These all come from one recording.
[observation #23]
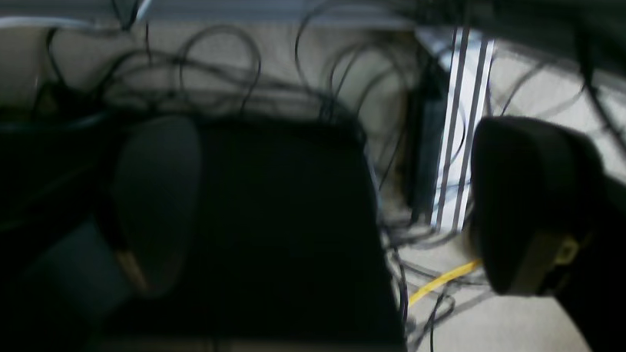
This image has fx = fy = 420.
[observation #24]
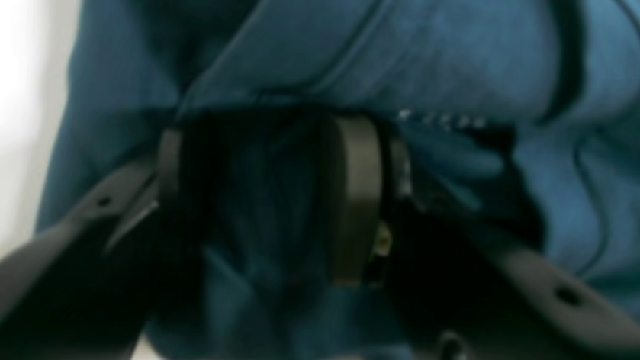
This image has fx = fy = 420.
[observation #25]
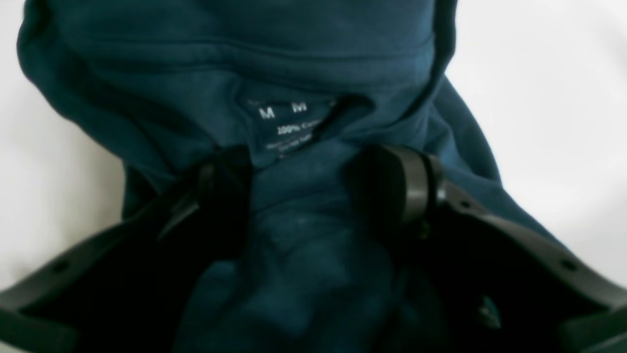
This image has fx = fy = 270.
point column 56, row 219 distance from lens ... 10.2 cm.
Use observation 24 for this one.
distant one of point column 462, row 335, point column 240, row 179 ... Point column 240, row 179.
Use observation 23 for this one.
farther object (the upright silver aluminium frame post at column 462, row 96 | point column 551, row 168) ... The upright silver aluminium frame post at column 462, row 96.
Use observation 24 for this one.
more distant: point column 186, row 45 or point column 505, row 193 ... Point column 505, row 193.
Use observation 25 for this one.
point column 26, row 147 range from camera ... 10.6 cm.
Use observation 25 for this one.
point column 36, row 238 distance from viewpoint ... 10.0 cm.
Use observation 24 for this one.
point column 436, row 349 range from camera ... 8.2 cm.
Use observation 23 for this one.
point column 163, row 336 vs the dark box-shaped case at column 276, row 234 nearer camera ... Point column 163, row 336.
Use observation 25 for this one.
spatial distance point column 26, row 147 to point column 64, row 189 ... 2.5 cm.
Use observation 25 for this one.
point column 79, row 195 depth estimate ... 10.4 cm.
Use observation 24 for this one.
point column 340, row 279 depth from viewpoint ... 9.2 cm.
